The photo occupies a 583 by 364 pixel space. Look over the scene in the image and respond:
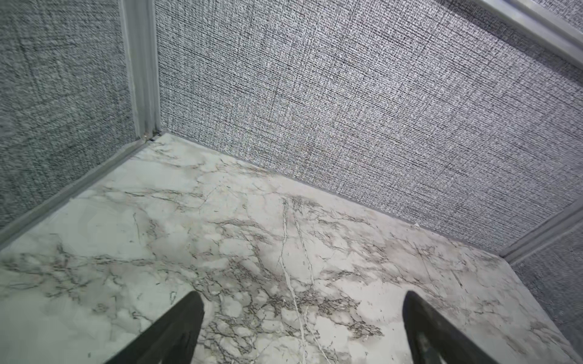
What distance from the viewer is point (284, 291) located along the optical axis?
0.345 meters

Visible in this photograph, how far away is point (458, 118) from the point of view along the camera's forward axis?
502 mm

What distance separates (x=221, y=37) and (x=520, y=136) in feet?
2.466

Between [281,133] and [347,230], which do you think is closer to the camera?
[347,230]

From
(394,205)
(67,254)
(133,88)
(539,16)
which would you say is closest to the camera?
(67,254)

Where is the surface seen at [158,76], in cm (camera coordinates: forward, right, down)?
(48.4, -33.7, -24.5)

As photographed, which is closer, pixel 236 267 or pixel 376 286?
pixel 236 267

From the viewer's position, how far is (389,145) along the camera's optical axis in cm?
55.1

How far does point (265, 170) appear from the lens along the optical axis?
0.561 m

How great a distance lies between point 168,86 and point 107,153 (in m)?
0.198

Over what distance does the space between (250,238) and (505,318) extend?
2.060ft

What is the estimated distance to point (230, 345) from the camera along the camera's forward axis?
0.879ft

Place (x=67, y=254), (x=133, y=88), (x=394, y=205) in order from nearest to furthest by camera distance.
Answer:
(x=67, y=254) < (x=133, y=88) < (x=394, y=205)

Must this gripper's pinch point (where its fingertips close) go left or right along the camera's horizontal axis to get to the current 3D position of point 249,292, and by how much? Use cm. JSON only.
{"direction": "left", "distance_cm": 7.9}

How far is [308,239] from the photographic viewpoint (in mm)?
441

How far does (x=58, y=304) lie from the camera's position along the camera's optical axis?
0.239 metres

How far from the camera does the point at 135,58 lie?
17.33 inches

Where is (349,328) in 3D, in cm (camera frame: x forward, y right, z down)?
(33.9, 8.2, 22.0)

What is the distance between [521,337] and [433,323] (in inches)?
25.88

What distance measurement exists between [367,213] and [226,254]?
15.73 inches

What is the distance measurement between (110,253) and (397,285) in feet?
1.690

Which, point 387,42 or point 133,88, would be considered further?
point 133,88

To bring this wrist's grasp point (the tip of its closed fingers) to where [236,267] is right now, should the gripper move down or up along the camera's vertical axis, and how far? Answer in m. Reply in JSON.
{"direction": "down", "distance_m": 0.077}

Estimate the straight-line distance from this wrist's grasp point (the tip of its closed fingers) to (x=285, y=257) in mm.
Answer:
307

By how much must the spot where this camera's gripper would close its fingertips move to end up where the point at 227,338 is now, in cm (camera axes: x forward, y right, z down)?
(17.8, -9.7, 13.8)

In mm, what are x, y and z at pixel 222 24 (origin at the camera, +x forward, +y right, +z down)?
(423, -161, -316)

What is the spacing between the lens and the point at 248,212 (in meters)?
0.435
